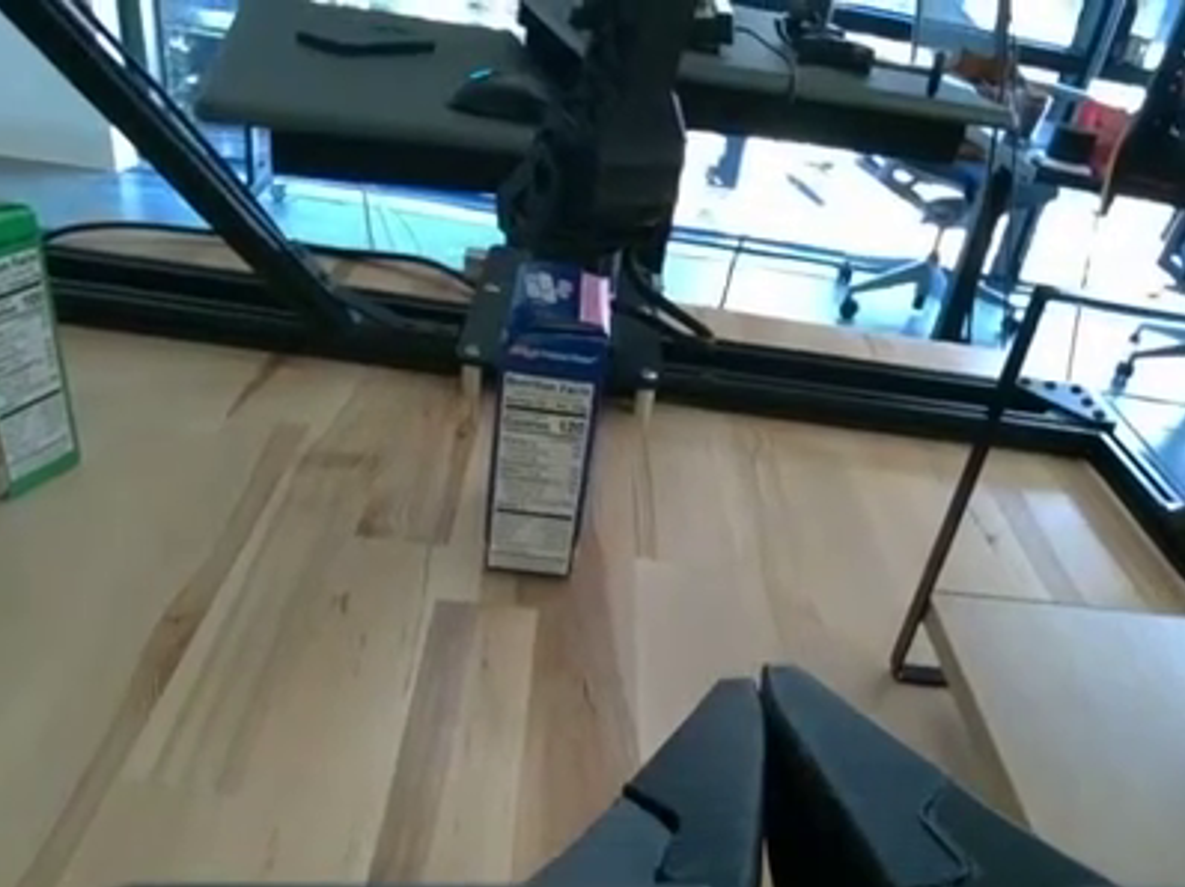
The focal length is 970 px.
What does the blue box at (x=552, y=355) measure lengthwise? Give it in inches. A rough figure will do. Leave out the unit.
5

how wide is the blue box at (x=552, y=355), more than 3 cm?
yes

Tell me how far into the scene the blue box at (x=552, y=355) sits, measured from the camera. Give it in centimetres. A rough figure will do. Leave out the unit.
38

